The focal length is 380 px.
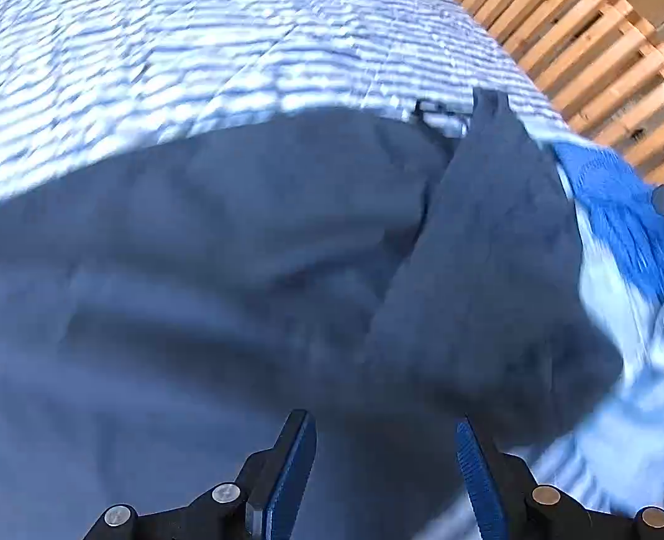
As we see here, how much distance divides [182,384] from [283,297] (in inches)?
3.14

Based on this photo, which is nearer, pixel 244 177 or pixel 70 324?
pixel 70 324

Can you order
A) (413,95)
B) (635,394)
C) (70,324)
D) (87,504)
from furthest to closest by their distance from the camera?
(413,95) → (635,394) → (70,324) → (87,504)

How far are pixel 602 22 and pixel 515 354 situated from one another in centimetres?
62.1

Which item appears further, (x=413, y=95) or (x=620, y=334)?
(x=413, y=95)

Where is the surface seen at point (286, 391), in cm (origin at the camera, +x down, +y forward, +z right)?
(6.5, 20.0, -2.6)

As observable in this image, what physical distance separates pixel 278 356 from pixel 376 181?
0.160m

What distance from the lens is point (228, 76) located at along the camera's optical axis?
11.50 inches

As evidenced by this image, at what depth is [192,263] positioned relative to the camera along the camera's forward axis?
0.221 m

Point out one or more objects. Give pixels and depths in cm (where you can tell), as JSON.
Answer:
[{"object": "wooden slatted rail", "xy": [602, 39], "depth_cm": 43.7}, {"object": "striped bedspread", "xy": [136, 20]}]

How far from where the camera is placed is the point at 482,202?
30.4 centimetres

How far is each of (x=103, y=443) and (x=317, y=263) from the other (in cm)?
17.0

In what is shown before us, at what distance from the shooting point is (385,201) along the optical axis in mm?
289

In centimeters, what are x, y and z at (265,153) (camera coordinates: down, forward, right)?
(-8.5, 26.9, -5.0)

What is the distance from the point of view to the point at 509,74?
1.747ft

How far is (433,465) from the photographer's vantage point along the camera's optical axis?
0.204 meters

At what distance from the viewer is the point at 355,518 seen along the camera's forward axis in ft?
0.573

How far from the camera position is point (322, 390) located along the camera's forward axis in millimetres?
207
